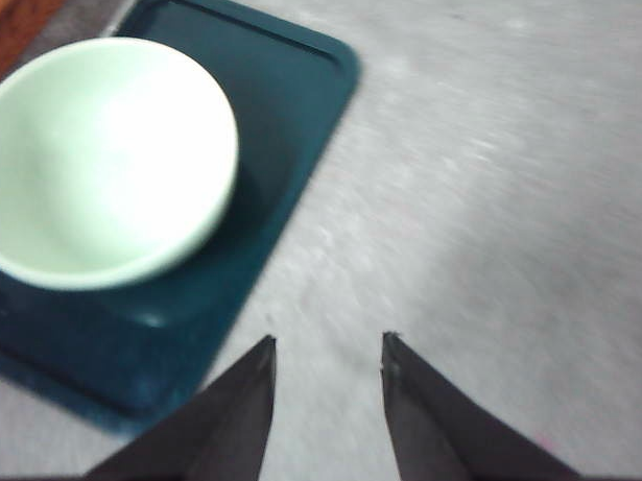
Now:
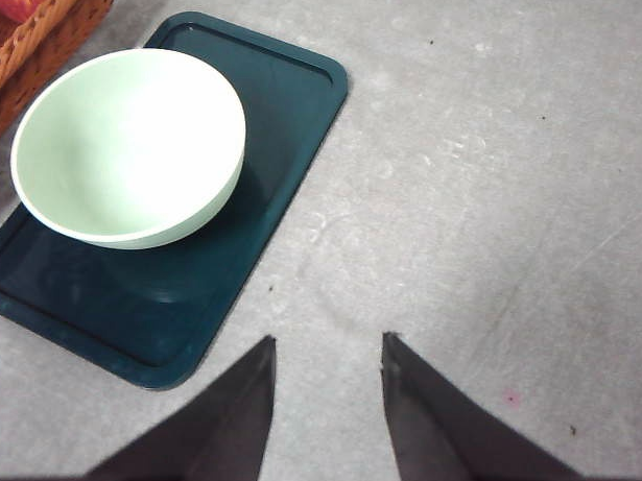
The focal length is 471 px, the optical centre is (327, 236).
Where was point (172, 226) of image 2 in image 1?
[148, 263]
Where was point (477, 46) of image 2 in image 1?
[511, 22]
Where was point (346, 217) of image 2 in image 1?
[355, 233]
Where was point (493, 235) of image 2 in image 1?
[526, 255]
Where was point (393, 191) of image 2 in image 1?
[409, 201]
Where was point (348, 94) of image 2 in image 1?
[358, 83]
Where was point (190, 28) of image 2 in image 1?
[172, 3]
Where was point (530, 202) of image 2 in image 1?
[571, 215]
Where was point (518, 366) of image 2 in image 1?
[553, 413]
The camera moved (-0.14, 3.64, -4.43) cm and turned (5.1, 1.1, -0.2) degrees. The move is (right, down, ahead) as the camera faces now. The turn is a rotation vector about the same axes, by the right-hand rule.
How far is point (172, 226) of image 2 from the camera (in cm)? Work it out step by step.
In image 1: (148, 263)
Lens distortion: small
Corrected for the turn = (148, 263) rotated by (-5.1, -1.1, 0.2) degrees = (136, 305)
Disparity in y = 305 - 226 = 79 px
Pixels from centre = 305 - 236 = 69 px
Depth = (focal length * move down - pixels from centre * move ahead) / disparity = (471 * 3.64 - 69 * (-4.43)) / 79 = (1714.44 - (-305.67)) / 79 = 2020.11 / 79 = 25.6 cm
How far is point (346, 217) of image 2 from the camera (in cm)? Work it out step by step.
In image 1: (355, 233)
Lens distortion: small
Corrected for the turn = (355, 233) rotated by (-5.1, -1.1, 0.2) degrees = (346, 275)
Disparity in y = 275 - 217 = 58 px
Pixels from centre = 275 - 236 = 39 px
Depth = (focal length * move down - pixels from centre * move ahead) / disparity = (471 * 3.64 - 39 * (-4.43)) / 58 = (1714.44 - (-172.77)) / 58 = 1887.21 / 58 = 32.5 cm
